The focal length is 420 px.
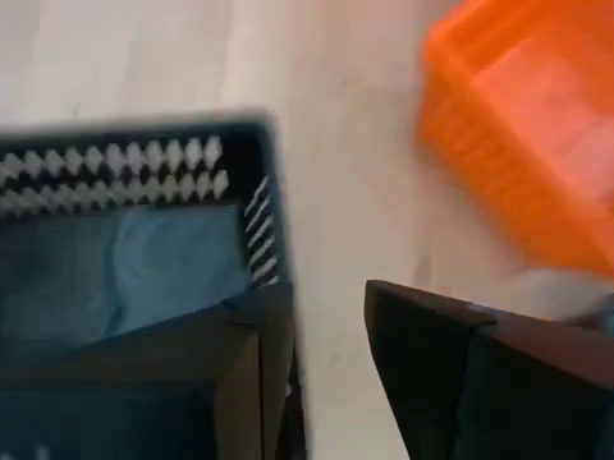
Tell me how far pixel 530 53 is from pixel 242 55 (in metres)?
0.156

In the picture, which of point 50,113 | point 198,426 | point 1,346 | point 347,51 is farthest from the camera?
point 347,51

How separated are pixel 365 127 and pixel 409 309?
14.4 cm

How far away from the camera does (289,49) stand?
0.215m

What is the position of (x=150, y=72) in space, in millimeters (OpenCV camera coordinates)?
(-78, -79, 203)

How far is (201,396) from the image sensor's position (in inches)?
1.32

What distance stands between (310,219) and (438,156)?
0.237ft

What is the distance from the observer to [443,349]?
6.9 cm

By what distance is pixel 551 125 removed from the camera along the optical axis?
0.722 ft

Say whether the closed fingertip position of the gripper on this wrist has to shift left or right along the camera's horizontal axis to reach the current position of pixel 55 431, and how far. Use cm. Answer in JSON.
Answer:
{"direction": "left", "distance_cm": 2.6}

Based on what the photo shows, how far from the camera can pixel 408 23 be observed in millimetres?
226

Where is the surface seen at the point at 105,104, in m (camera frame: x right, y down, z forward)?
(-0.098, -0.061, 0.196)

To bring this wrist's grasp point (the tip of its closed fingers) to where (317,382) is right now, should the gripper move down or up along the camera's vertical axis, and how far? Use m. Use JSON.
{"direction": "down", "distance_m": 0.044}

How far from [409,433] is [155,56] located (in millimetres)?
203

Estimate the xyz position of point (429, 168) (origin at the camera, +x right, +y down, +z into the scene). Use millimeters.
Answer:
(60, -30, 206)

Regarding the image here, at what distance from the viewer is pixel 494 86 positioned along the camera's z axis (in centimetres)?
22.3

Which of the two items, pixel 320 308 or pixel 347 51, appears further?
pixel 347 51

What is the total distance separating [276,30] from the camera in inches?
8.54

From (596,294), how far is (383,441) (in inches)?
4.83

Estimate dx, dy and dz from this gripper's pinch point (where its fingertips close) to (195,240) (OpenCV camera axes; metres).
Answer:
(-0.056, -0.015, 0.077)

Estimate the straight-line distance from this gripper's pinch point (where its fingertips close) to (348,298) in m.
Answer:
0.077

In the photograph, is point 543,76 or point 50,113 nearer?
point 50,113

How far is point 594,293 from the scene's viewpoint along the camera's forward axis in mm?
199

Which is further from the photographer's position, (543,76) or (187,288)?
(543,76)

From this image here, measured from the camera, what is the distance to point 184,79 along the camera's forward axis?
204mm

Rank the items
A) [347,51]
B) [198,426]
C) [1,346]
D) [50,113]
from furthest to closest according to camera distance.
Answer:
[347,51]
[50,113]
[1,346]
[198,426]

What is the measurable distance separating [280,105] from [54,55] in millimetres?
115
